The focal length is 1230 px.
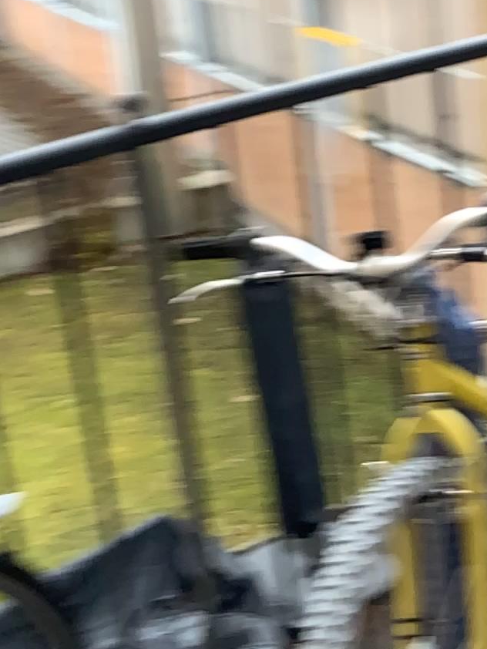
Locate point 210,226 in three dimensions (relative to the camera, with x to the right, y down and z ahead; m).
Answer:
(-0.04, -0.13, 1.64)

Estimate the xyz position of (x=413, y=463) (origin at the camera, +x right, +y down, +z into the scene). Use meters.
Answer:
(0.22, 0.18, 1.58)

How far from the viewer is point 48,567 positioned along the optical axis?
1.60 meters

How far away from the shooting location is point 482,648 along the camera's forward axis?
177 centimetres

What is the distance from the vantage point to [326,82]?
5.53ft

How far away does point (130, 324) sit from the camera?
1609mm

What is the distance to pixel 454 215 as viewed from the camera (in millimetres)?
1452

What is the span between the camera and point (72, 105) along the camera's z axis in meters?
1.70

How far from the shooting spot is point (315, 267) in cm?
155

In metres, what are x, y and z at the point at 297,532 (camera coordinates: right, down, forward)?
(0.07, 0.26, 1.58)

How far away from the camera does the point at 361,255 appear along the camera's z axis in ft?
5.03

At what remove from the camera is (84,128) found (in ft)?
5.13
